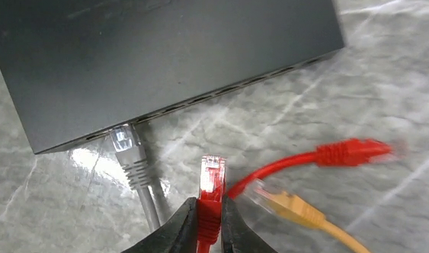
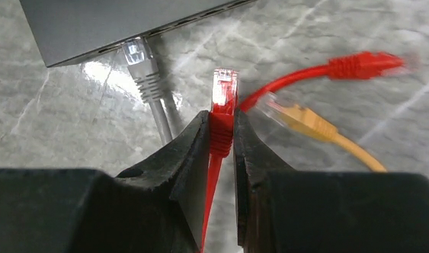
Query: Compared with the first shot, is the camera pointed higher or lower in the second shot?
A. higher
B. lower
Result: B
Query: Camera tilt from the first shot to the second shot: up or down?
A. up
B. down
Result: B
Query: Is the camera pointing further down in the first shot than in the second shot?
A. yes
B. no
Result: B
